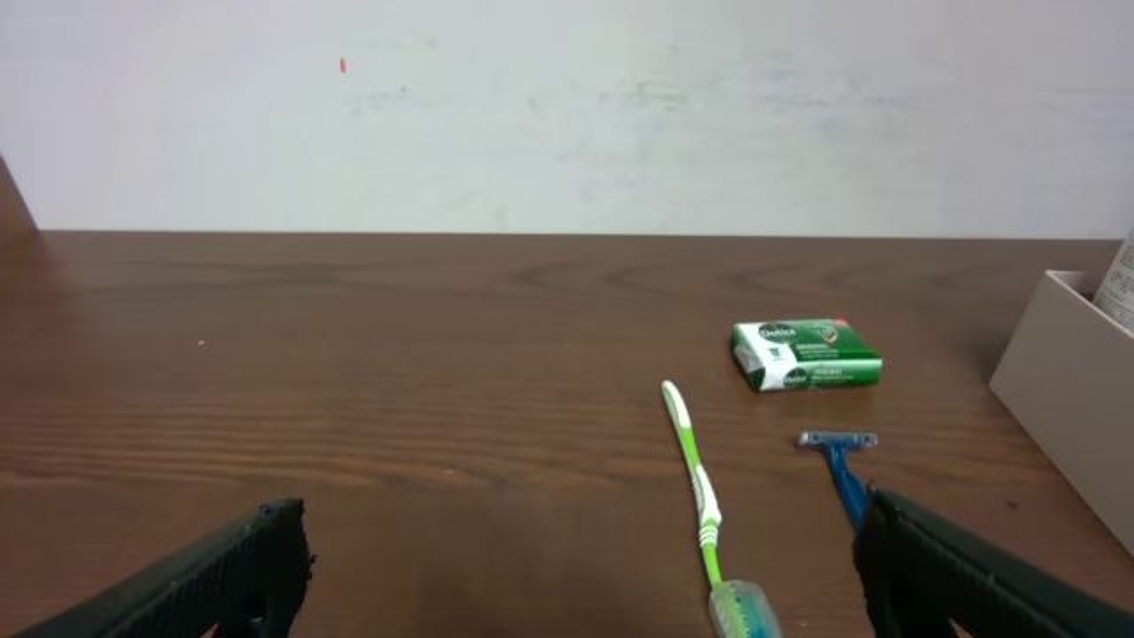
Operator: Determine the length of the green-and-white Dettol soap packet.
Robot: 9.3 centimeters
Operator: How far is the green-and-white Dettol soap packet from me, looking through this camera?
Robot: 38.5 centimeters
